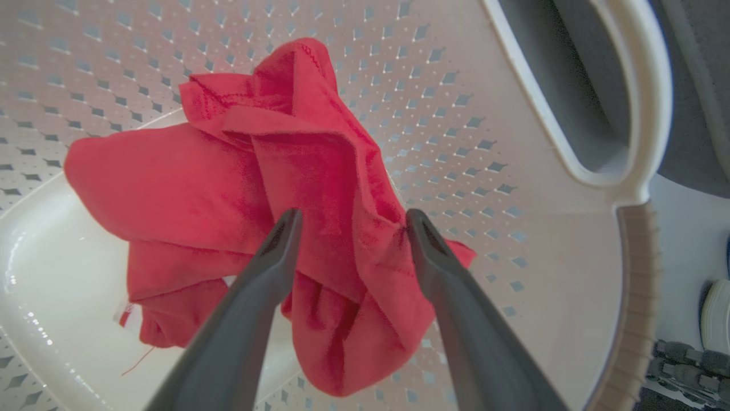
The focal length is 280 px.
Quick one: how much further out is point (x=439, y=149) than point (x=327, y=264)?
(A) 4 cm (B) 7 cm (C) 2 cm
A

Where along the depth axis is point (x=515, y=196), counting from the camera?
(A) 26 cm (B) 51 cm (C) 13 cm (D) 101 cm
C

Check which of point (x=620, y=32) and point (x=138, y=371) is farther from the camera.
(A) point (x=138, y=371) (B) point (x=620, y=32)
A

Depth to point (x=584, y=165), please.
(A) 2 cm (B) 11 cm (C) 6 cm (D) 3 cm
B

